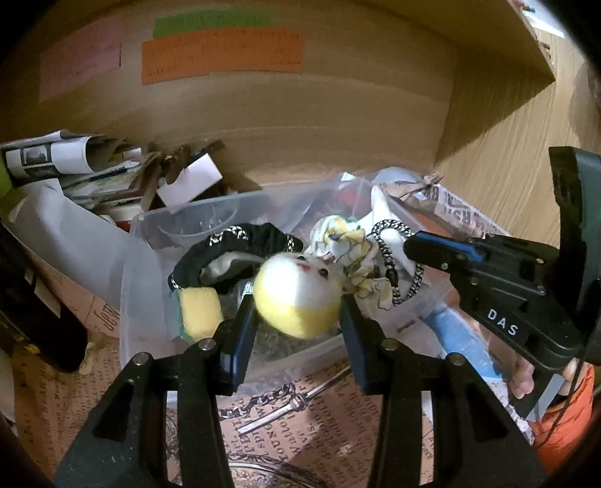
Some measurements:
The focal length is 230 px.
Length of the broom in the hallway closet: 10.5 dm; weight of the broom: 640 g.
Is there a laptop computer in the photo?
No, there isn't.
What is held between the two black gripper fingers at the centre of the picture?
It is a round yellow and white toy with a small face.
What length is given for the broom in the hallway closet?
10.5 dm
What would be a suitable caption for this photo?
A black gripper holds a small round toy over a clear plastic bin of odds and ends on a cluttered wooden desk.
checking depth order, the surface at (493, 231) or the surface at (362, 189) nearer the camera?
the surface at (362, 189)
